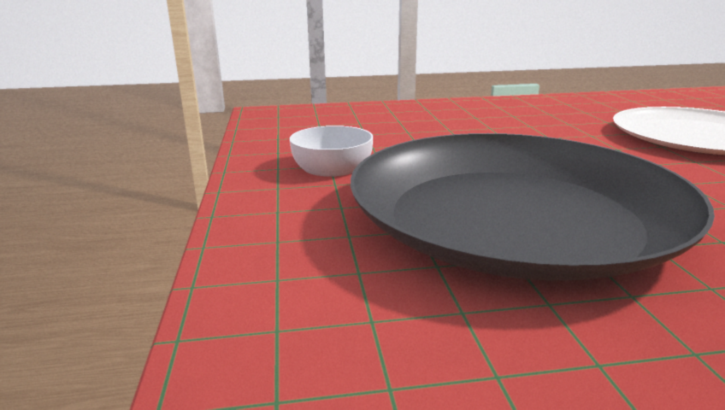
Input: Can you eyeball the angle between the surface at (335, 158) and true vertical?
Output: 6°
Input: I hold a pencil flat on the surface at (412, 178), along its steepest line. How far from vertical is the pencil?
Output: 58°
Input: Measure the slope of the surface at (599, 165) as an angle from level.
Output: 43°
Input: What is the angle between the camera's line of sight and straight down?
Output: 66°
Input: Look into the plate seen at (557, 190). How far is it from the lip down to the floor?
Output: 24 mm
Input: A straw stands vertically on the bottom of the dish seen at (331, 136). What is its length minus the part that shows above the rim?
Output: 20 mm
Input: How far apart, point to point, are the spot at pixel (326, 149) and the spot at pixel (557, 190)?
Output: 196 mm
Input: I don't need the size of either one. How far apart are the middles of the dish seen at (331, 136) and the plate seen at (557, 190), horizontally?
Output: 162 mm
